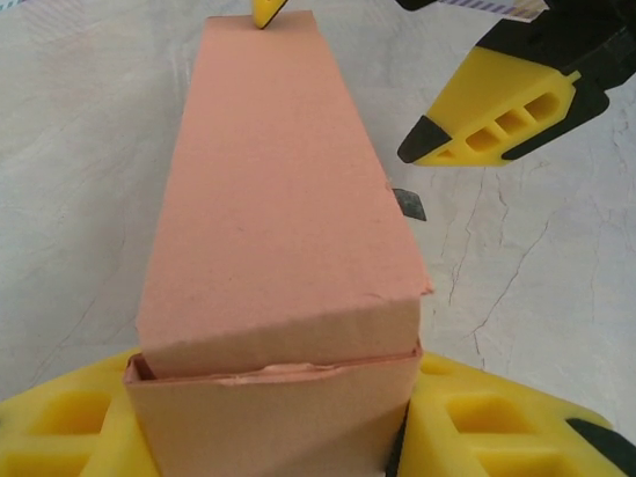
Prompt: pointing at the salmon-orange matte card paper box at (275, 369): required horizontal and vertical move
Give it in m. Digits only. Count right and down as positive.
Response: -0.001, -0.023

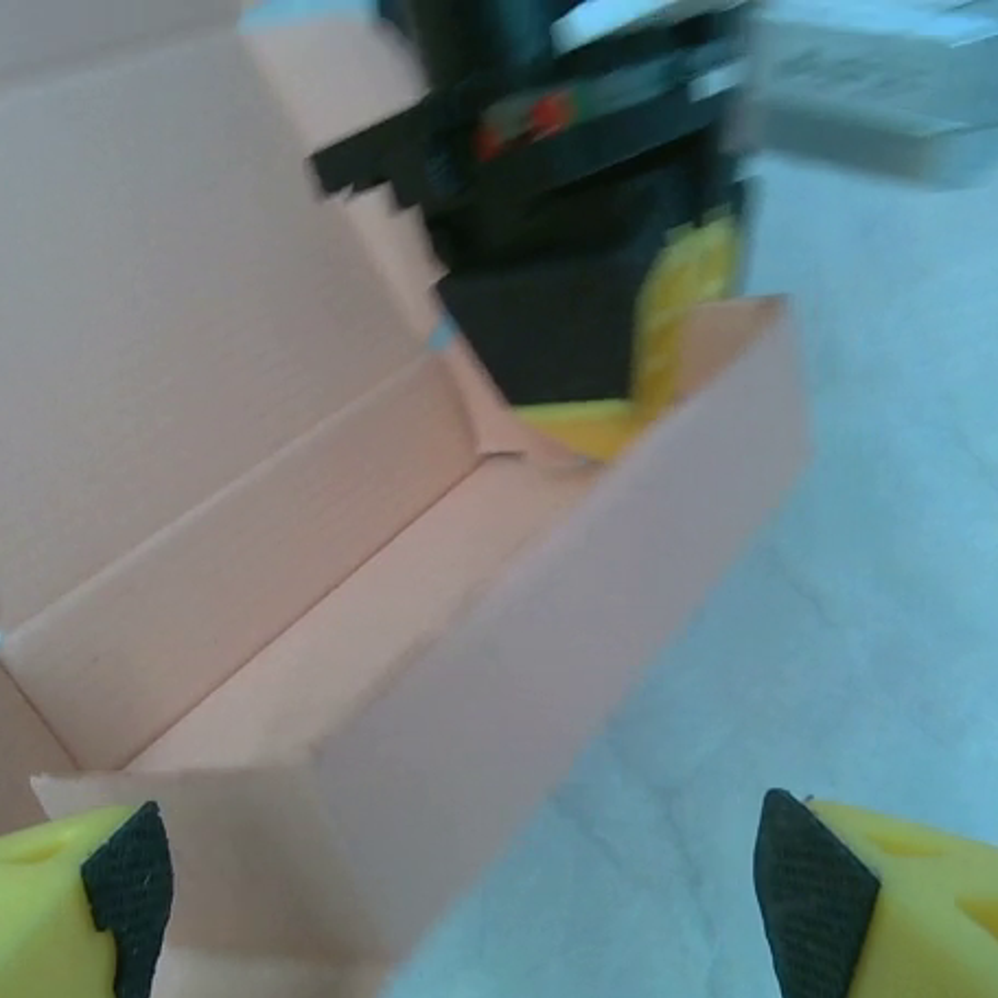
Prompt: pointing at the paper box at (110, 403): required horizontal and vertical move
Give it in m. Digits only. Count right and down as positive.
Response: -0.080, -0.012

